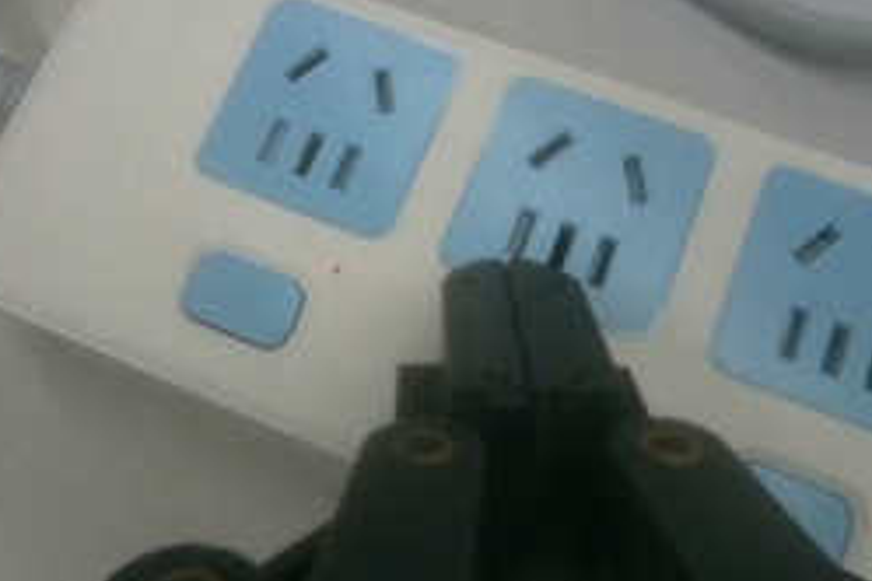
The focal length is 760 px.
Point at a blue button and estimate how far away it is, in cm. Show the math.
Position in the image: (243, 295)
Edges: (191, 277), (295, 320)
Size in the image = sqrt((295 - 191)^2 + (320 - 277)^2) = 113 px
True size: about 1.8 cm
Depth = focal length * true size / size in the image = 760 * 1.8 / 113 = 12.1 cm
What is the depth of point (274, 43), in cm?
12.6
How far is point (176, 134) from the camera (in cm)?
12.2
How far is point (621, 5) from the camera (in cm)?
15.7
